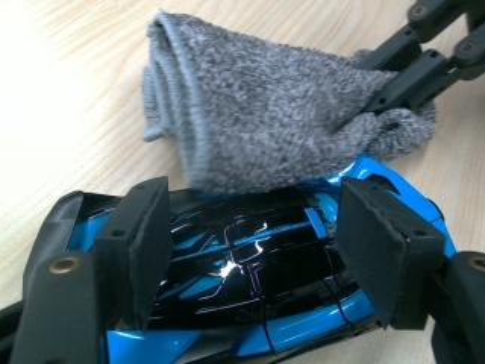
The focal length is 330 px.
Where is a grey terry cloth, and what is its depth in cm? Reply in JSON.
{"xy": [256, 102], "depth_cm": 12.6}
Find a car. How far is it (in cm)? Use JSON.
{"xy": [259, 299], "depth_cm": 9.1}
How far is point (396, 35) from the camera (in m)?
0.154
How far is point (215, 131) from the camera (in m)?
0.116
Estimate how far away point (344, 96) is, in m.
0.141
